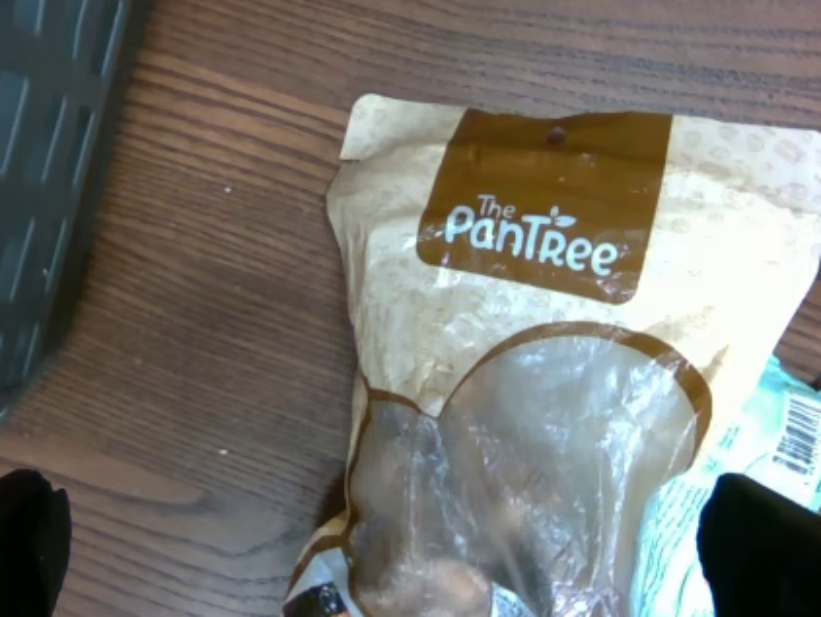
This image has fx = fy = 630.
the teal packet along-axis offset from the jaw tips = 99 millimeters
the tan snack bag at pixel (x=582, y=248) distance along gripper axis = 110 millimeters
hand lateral shift for the teal packet = right 146 millimeters
lateral correction for the tan snack bag = right
